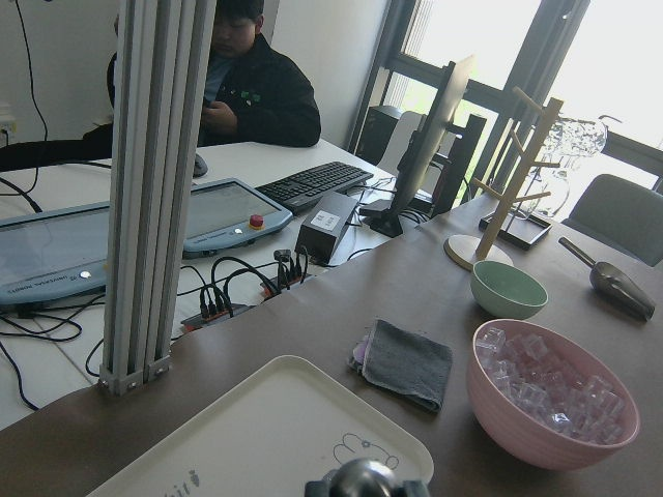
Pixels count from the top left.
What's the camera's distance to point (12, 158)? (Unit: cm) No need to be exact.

It's roughly 146 centimetres from the lens.

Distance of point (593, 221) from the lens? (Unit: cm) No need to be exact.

Somewhere near 212 centimetres.

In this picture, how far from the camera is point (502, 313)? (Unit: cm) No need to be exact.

Maybe 80 centimetres.

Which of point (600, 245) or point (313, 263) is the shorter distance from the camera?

Point (313, 263).

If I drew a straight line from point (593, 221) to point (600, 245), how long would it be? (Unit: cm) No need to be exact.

Around 94 centimetres.

